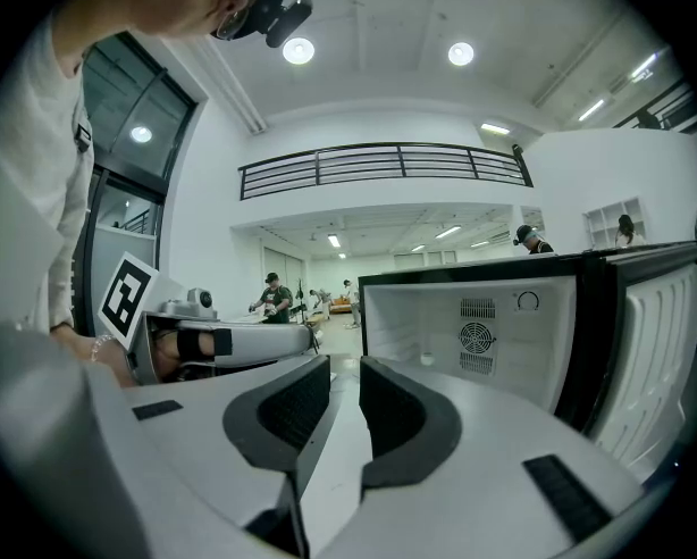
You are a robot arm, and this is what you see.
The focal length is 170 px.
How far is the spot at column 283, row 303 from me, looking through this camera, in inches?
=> 118.5
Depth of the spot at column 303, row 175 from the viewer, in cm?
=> 277.4
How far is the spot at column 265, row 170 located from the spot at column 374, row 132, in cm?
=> 226.2
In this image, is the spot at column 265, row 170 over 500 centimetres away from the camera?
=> No.
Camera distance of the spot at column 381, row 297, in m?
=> 0.422
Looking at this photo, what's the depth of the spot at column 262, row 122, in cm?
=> 268.2
